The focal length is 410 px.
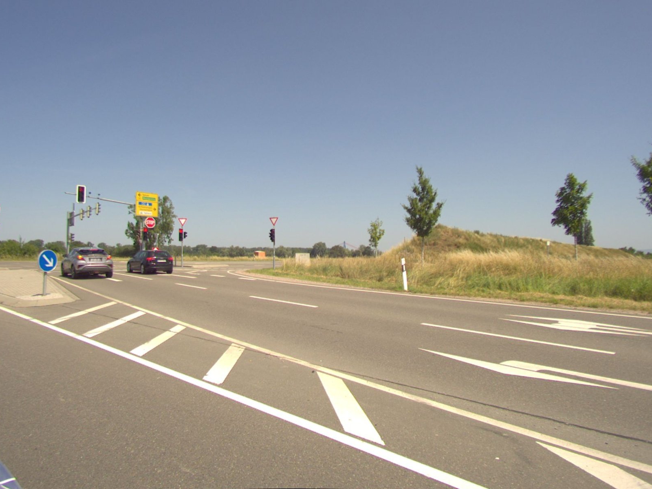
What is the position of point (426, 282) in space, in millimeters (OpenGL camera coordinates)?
(4147, -1523, -17331)

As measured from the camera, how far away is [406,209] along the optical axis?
867 inches

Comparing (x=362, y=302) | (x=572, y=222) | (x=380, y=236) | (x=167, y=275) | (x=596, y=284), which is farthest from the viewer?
(x=380, y=236)

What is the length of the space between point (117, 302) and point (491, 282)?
1247cm

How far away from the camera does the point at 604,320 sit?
8.25 meters

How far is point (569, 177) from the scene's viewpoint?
82.3ft

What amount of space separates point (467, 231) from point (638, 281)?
5071 centimetres

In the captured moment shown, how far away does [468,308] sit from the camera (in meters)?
10.0

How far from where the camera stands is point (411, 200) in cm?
2224

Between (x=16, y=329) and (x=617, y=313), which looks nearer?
(x=16, y=329)

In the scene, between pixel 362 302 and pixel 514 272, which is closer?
pixel 362 302

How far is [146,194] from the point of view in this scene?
34.1 metres

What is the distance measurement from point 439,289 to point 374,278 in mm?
5151

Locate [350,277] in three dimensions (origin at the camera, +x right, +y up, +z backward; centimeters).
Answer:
(122, -162, -2066)

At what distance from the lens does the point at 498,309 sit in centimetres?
980

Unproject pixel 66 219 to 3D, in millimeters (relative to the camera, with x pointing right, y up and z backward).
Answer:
(-32636, 3120, -48967)

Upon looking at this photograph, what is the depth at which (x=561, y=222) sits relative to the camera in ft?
82.8

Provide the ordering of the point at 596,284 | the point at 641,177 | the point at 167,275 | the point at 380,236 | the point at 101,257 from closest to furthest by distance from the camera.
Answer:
the point at 596,284
the point at 641,177
the point at 101,257
the point at 167,275
the point at 380,236

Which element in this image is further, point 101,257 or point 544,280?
point 101,257

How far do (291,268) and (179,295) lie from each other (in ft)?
50.4

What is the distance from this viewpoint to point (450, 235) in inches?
1943

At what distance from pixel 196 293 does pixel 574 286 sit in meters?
12.3

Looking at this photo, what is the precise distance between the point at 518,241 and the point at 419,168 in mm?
61173
